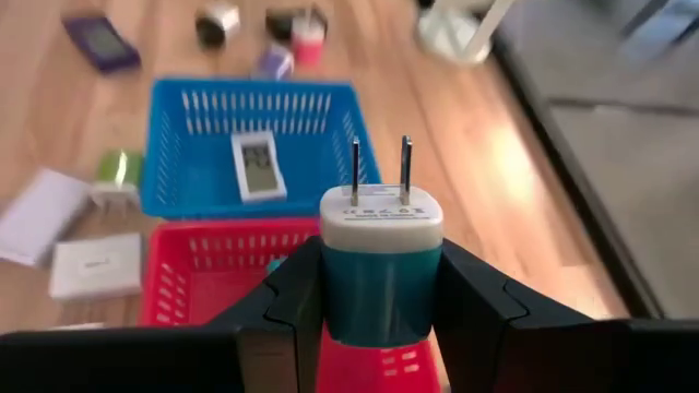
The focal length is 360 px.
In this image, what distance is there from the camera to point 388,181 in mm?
329

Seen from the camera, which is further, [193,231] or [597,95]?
[597,95]

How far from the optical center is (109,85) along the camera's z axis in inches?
12.17

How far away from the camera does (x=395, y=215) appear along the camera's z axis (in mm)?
87

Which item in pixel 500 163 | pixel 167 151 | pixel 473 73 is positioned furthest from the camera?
pixel 473 73

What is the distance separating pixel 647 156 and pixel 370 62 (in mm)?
2075

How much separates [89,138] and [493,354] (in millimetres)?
324

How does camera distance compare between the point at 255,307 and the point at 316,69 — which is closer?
the point at 255,307

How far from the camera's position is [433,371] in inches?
7.69

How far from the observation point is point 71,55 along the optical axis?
316 millimetres

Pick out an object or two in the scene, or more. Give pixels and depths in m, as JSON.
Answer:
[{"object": "grey screen", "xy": [259, 165], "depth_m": 0.287}]

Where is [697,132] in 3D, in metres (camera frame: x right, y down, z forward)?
(2.041, -0.352, 2.054)

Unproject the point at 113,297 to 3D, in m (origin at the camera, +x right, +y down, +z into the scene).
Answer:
(-0.149, 0.066, 0.224)

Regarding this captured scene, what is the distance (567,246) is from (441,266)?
12.47 inches

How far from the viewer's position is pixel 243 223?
0.703 ft

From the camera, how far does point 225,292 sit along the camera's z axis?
0.24m

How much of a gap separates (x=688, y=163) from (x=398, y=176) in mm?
2358

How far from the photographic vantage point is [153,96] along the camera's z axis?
0.24 meters
